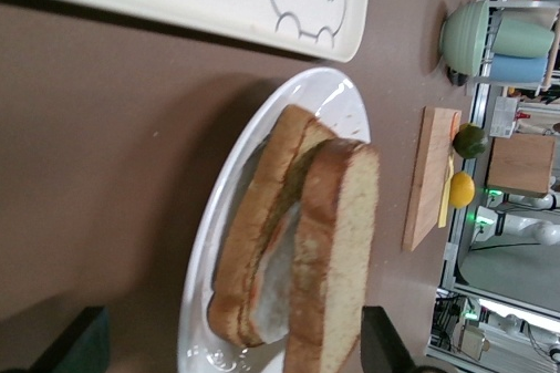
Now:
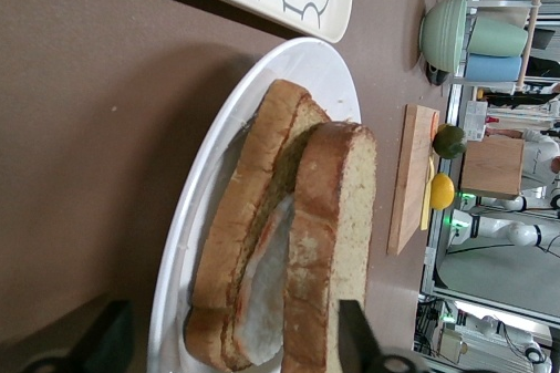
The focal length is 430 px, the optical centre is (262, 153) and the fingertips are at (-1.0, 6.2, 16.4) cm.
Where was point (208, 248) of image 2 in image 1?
[228, 245]
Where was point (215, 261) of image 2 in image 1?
[233, 256]
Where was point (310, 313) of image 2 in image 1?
[310, 302]
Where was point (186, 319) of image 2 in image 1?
[209, 302]
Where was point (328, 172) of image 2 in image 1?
[328, 186]
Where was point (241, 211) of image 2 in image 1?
[257, 215]
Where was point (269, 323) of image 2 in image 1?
[278, 309]
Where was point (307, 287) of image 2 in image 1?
[308, 280]
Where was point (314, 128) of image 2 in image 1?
[321, 145]
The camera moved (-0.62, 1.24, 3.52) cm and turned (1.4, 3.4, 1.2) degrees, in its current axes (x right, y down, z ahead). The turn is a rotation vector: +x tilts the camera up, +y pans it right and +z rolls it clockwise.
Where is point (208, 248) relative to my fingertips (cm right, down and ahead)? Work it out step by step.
In image 1: (228, 245)
Lens distortion: small, but the point shifts too little to triangulate reliably
Depth ~ 17.9 cm
Right of the camera = (x - centre x) * depth / focal length = (208 - 262) * 17.9 / 430 = -2.2 cm
Down from the camera = (y - centre y) * depth / focal length = (248 - 153) * 17.9 / 430 = 4.0 cm
From the fingertips = (right, down, depth) - fingertips = (-2.2, 4.0, 17.9) - (-1.0, 6.2, 16.4) = (-1.2, -2.2, 1.5) cm
Between the fingers? no
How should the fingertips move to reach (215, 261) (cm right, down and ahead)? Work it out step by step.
In image 1: (233, 256)
Lens distortion: small
With the camera's turn undone = (233, 256) rotated by (-1.4, -3.4, -1.2) degrees = (209, 269)
Parallax in y = 269 - 261 = 8 px, too small to triangulate
Depth ~ 17.8 cm
Right of the camera = (x - centre x) * depth / focal length = (215 - 262) * 17.8 / 430 = -1.9 cm
Down from the camera = (y - centre y) * depth / focal length = (261 - 153) * 17.8 / 430 = 4.5 cm
From the fingertips = (right, down, depth) - fingertips = (-1.9, 4.5, 17.8) - (-1.0, 6.2, 16.4) = (-0.9, -1.7, 1.4) cm
Between the fingers? no
